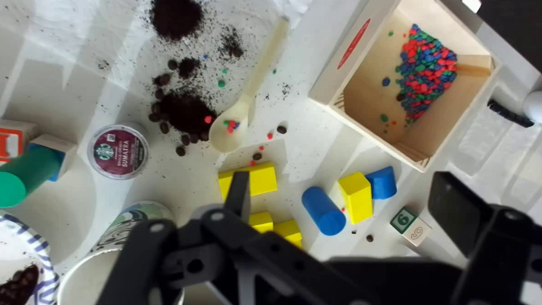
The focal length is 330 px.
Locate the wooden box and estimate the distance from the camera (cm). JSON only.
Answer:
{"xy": [335, 82], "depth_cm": 30.8}

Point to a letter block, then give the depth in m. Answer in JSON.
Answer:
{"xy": [64, 146], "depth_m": 0.305}

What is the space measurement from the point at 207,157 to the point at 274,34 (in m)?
0.14

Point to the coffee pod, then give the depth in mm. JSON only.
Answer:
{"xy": [118, 151], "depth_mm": 287}

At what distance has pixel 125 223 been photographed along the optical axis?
11.40 inches

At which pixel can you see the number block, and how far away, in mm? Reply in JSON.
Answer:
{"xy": [410, 227], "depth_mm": 396}

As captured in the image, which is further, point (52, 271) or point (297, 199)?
point (297, 199)

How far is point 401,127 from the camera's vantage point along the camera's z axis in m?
0.39

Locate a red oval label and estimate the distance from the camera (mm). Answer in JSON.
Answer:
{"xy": [354, 43], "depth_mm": 316}

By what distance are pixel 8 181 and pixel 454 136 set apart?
1.446 ft

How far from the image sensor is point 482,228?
0.400 feet

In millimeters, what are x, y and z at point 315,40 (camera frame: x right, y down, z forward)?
(45, -114, 339)

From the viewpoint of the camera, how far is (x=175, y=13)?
0.31 m

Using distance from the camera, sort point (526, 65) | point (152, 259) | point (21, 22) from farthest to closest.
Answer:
point (526, 65) → point (21, 22) → point (152, 259)

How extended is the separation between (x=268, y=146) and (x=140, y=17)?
0.566 ft

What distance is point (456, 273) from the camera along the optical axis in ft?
0.30

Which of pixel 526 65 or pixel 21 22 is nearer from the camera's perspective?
pixel 21 22

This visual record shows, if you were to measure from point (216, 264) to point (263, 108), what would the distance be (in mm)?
247

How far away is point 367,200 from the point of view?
38.8 centimetres

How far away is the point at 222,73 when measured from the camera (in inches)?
12.99

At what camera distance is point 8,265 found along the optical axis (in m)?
0.34

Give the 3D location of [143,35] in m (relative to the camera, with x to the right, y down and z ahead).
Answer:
(-0.116, -0.106, 0.307)
